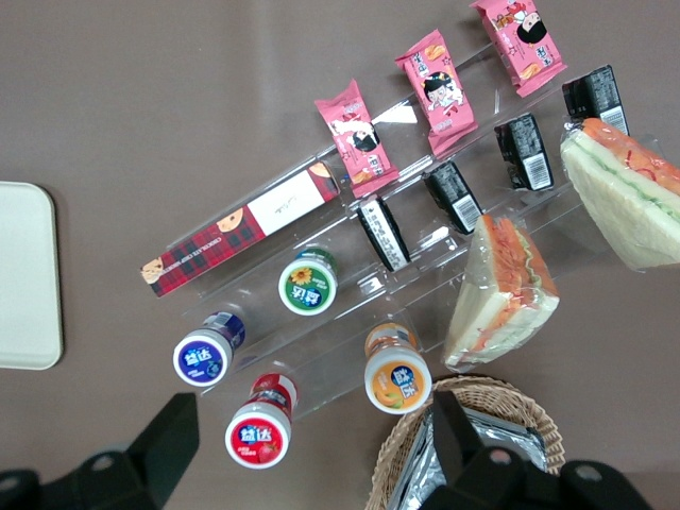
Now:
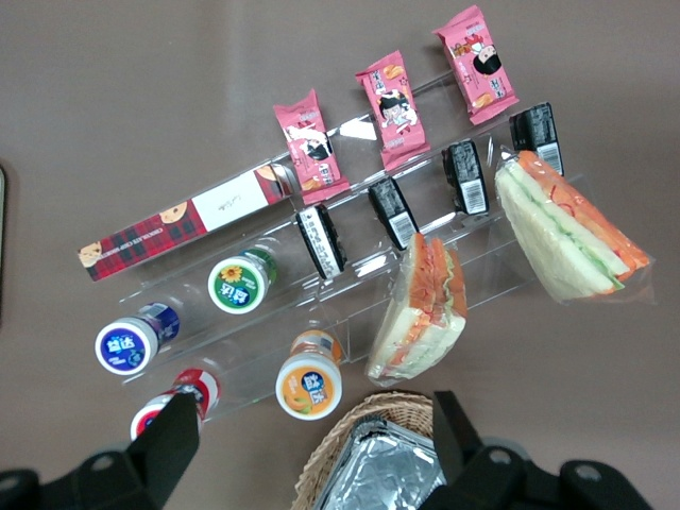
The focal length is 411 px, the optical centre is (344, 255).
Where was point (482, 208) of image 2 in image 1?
[547, 183]
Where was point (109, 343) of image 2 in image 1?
[187, 357]
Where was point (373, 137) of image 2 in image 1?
[414, 121]
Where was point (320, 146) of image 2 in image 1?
[367, 136]
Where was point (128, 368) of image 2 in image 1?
[207, 379]
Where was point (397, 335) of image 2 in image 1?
[483, 320]
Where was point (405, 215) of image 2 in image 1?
[468, 198]
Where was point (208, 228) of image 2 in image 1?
[267, 233]
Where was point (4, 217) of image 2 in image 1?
[58, 242]
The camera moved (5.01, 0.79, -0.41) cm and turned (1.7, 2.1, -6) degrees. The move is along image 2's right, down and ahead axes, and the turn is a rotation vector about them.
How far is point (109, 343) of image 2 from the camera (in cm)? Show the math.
Same point in image 1: (187, 357)
Lens distortion: small
Corrected for the turn = (187, 357) rotated by (-1.7, -2.1, 6) degrees = (158, 353)
Disparity in x = 158 - 109 = 49 px
Pixels from centre = 158 - 344 = -186 px
Depth = (focal length · move right - pixels from centre · move ahead) / disparity = (411 · 5.01 - (-186) · (-0.41)) / 49 = (2059.11 - 76.26) / 49 = 1982.85 / 49 = 40.5 cm
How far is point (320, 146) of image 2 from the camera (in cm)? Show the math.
Same point in image 1: (367, 136)
Lens distortion: small
Corrected for the turn = (367, 136) rotated by (-1.7, -2.1, 6) degrees = (363, 152)
Disparity in x = 363 - 320 = 43 px
Pixels from centre = 363 - 344 = 19 px
Depth = (focal length · move right - pixels from centre · move ahead) / disparity = (411 · 5.01 - 19 · (-0.41)) / 43 = (2059.11 - (-7.79)) / 43 = 2066.9 / 43 = 48.1 cm
